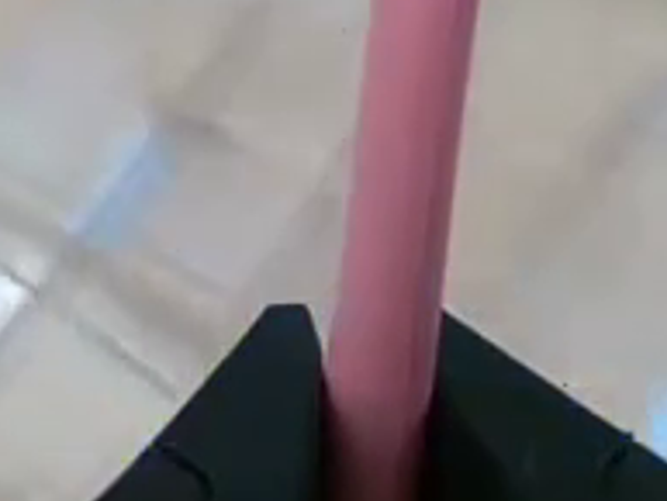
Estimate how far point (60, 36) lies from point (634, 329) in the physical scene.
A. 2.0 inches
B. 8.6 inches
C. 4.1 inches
B. 8.6 inches
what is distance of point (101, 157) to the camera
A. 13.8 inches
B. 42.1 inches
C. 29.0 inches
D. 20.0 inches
A. 13.8 inches
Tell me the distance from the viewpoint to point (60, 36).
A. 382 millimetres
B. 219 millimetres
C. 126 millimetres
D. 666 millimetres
A. 382 millimetres
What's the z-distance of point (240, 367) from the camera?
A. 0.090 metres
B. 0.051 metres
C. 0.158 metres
A. 0.090 metres
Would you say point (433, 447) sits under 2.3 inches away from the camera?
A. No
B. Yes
A. No
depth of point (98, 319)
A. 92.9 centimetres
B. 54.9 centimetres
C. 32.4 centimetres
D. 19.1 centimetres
C. 32.4 centimetres
